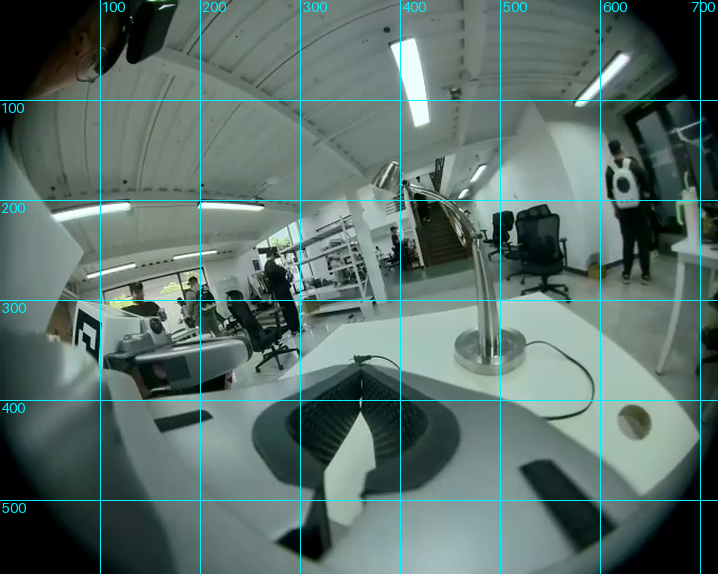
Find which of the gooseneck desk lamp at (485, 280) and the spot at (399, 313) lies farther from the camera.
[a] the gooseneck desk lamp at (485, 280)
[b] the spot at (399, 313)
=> b
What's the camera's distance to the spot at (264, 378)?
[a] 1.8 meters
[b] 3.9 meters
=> a
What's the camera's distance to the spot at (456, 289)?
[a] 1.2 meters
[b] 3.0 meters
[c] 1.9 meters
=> b
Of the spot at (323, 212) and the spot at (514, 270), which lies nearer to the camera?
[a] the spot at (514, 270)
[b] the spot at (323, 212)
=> a
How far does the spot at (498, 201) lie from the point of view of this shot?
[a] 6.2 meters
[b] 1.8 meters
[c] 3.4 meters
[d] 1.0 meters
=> c
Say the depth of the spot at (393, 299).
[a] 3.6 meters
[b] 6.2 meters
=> a
